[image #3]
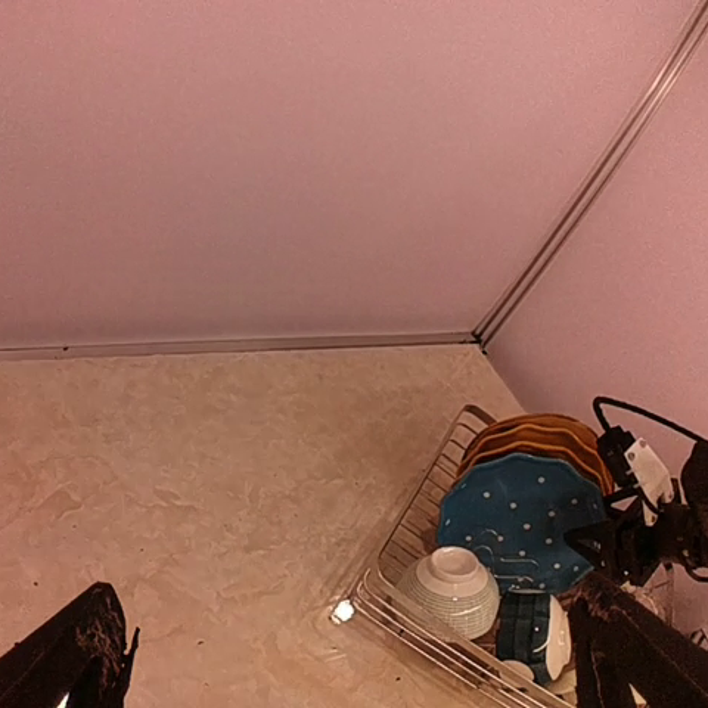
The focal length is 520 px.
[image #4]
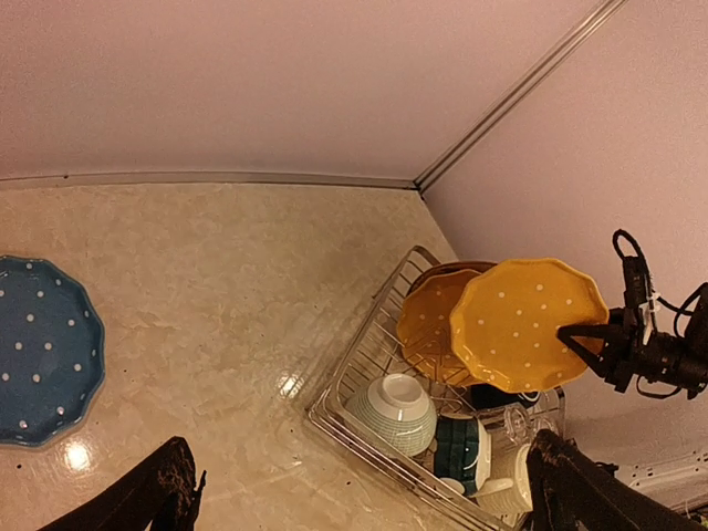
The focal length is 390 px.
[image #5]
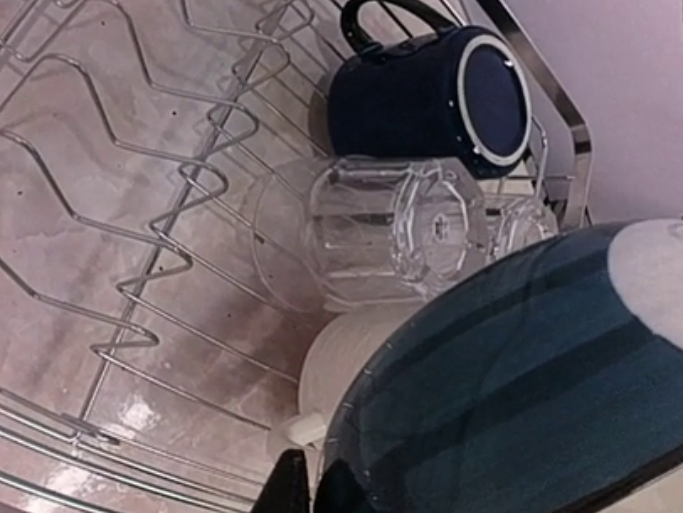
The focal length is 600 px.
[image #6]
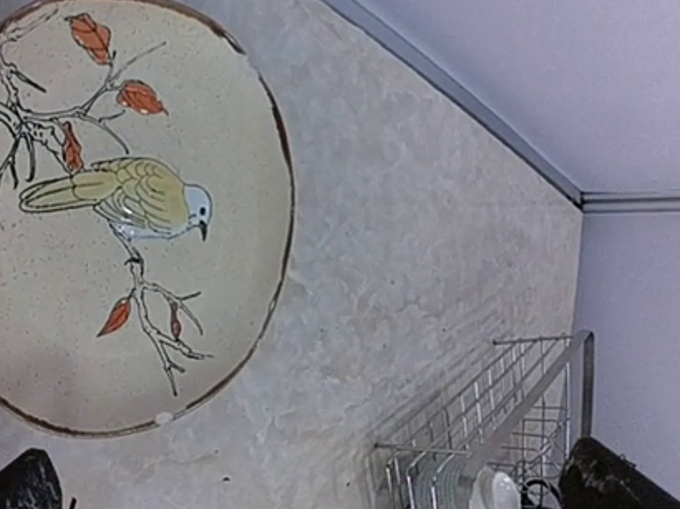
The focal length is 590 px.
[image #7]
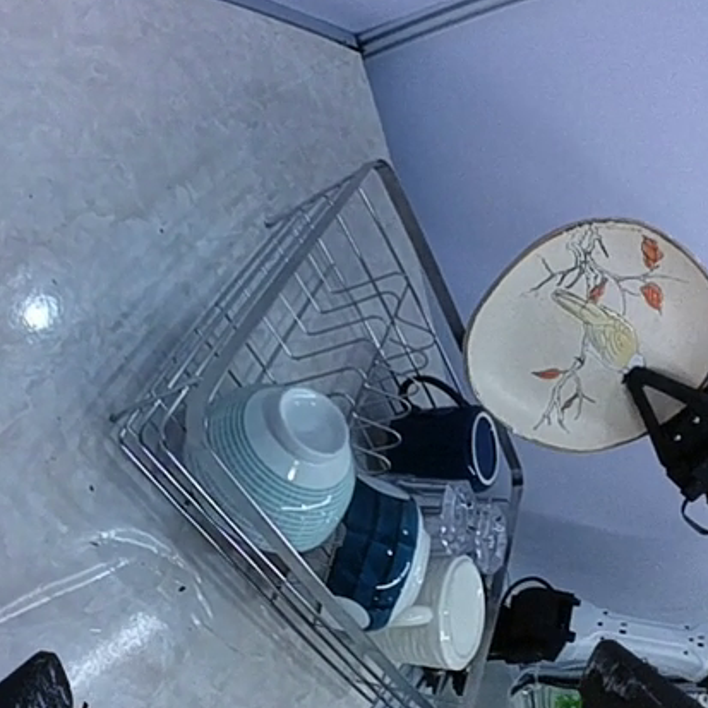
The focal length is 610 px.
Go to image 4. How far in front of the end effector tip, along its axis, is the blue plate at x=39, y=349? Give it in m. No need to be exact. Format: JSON {"answer_m": 0.16}
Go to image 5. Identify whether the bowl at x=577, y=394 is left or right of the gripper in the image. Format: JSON {"answer": "right"}
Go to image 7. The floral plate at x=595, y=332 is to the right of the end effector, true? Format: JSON {"answer": true}
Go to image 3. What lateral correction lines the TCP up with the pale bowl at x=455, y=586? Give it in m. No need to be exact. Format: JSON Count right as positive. {"right_m": 0.11}
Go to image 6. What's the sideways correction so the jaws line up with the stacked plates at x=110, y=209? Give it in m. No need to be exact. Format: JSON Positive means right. {"right_m": -0.08}
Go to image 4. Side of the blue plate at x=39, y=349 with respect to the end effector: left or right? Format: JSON {"answer": "left"}
